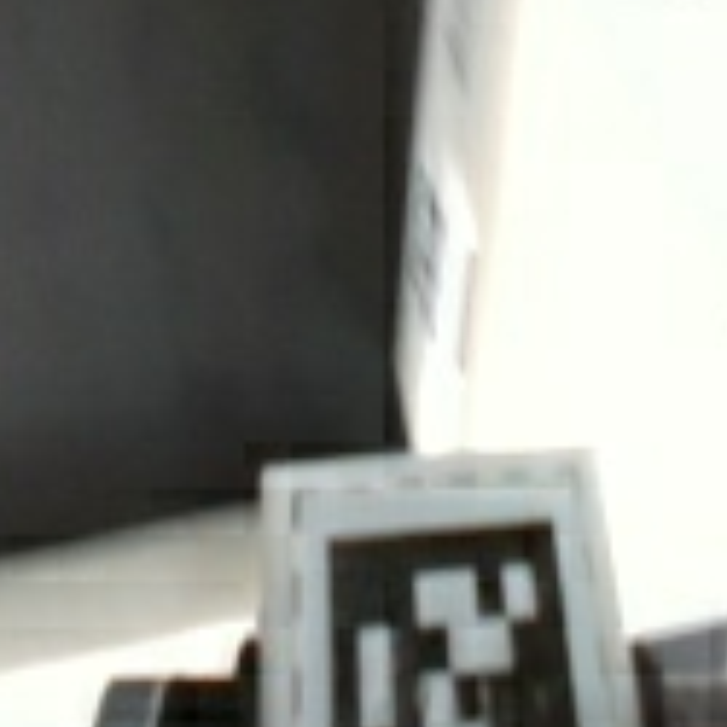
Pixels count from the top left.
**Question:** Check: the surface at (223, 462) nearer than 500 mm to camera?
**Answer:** Yes.

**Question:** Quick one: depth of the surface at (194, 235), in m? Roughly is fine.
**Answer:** Approximately 0.24 m.

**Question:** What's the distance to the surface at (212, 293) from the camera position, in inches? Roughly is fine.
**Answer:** Approximately 10 in.

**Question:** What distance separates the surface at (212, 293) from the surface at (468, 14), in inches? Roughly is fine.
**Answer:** Approximately 3 in.

